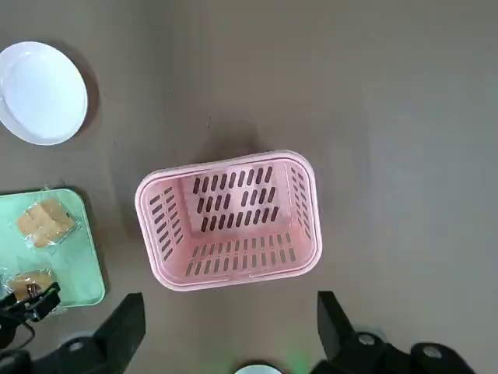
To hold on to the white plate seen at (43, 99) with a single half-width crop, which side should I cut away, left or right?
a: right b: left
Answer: a
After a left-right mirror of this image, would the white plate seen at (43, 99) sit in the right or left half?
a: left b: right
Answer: b
